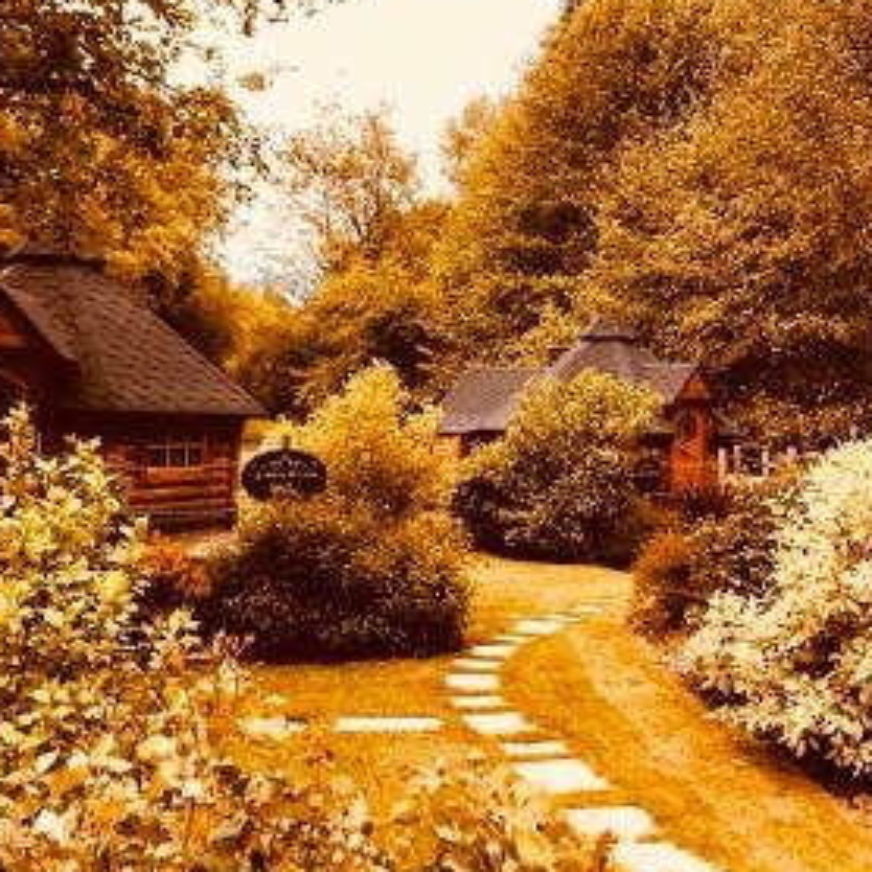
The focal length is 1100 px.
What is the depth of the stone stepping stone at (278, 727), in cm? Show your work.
Endpoints: (241, 725), (306, 730)
Real size ≈ 18.0 cm
Apparent size = √((306 - 241)² + (730 - 725)²) = 65 px
Depth = focal length × real size / apparent size = 1100 × 18.0 / 65 = 304.6 cm
